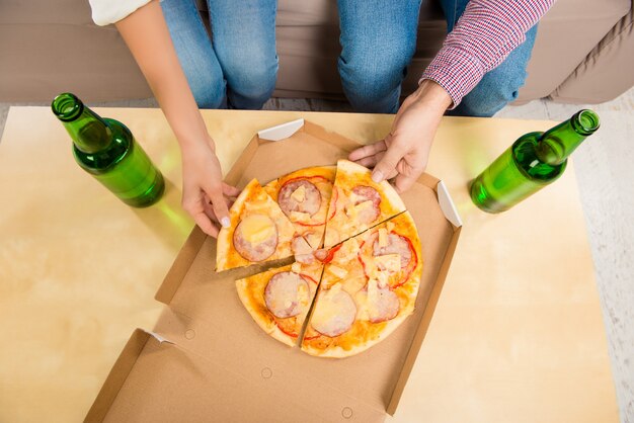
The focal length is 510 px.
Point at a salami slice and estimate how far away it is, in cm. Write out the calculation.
Position in the image: (333, 313)
Opposite edges: (325, 335), (341, 290)
Size in pixels = sqrt((341 - 325)^2 + (335 - 290)^2) = 48 px
True size: about 6.1 cm
Depth = focal length * true size / size in pixels = 510 * 6.1 / 48 = 64.8 cm
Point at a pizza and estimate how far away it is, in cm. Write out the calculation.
Position in the image: (326, 255)
Opposite edges: (237, 200), (409, 314)
Size in pixels = sqrt((409 - 237)^2 + (314 - 200)^2) = 206 px
True size: about 27.5 cm
Depth = focal length * true size / size in pixels = 510 * 27.5 / 206 = 68.1 cm
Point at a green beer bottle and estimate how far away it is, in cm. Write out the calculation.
Position in the image: (531, 163)
Opposite edges: (475, 203), (597, 115)
Size in pixels = sqrt((597 - 475)^2 + (203 - 115)^2) = 150 px
True size: about 19.1 cm
Depth = focal length * true size / size in pixels = 510 * 19.1 / 150 = 64.9 cm
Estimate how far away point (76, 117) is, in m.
0.556
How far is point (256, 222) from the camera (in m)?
0.686
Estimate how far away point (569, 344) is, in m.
0.678
